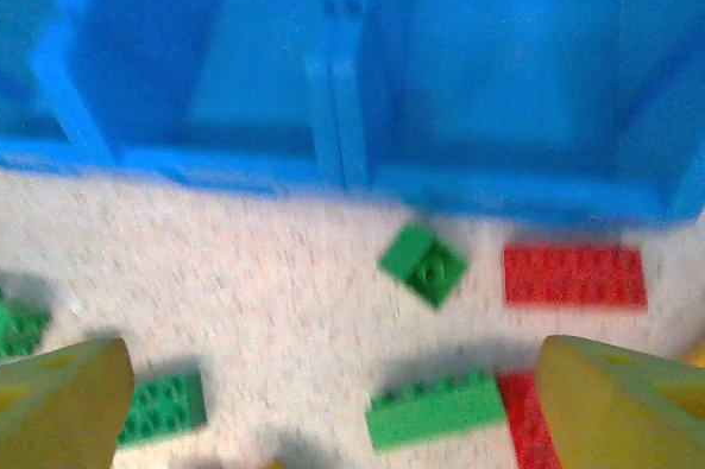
If the robot grabbed the long green brick at (x=434, y=412) when it meant to grab the red brick at (x=574, y=276), did it err to the right or left?

left

A pointer held at the red brick at (x=574, y=276) should indicate the small green brick at (x=422, y=262). Which way in the image does it aim horizontally, left or right?

left

Holding the gripper still, which way must the small green brick at (x=422, y=262) be shifted, left or right as the camera sees it, to end up at the gripper?

left

